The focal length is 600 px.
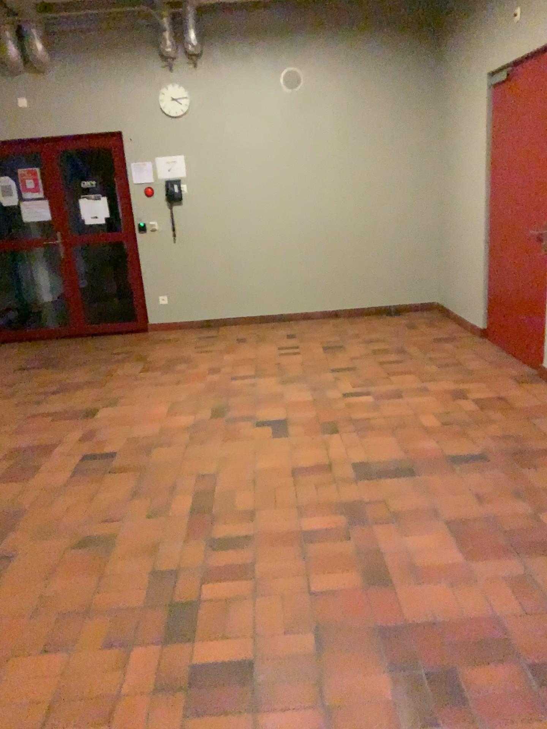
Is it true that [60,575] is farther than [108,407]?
No

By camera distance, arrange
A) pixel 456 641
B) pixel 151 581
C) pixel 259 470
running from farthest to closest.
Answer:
pixel 259 470
pixel 151 581
pixel 456 641

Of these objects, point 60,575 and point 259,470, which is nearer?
point 60,575

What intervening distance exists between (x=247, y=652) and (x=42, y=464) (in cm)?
199

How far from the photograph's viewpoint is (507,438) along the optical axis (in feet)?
11.0

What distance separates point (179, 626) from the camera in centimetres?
207

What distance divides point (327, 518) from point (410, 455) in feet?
2.48

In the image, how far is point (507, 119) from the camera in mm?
4582

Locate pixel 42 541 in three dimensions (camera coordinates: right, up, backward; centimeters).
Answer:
(-102, -82, -267)

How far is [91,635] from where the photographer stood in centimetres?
206

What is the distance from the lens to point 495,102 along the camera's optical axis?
15.5 ft

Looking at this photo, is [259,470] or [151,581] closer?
[151,581]

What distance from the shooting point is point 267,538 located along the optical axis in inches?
101

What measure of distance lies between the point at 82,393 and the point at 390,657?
3.40 metres

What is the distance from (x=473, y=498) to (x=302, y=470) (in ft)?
2.85

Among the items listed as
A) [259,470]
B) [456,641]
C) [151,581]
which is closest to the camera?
[456,641]

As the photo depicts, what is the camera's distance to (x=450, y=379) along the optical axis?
437cm

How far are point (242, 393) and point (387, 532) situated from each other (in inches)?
81.2

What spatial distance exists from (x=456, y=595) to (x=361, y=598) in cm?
33

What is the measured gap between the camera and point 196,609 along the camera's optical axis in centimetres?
215

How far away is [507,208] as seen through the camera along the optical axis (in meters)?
4.68

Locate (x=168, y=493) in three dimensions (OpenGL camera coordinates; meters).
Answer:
(-0.52, -0.68, -3.02)

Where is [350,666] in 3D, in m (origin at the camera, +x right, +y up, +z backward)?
(0.24, -0.94, -1.84)
